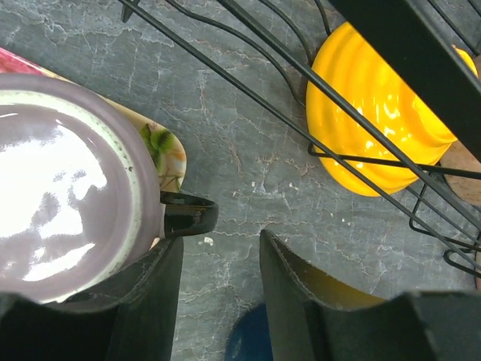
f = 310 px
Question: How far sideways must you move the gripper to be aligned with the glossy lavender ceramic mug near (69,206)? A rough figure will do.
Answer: Maybe 0.05 m to the left.

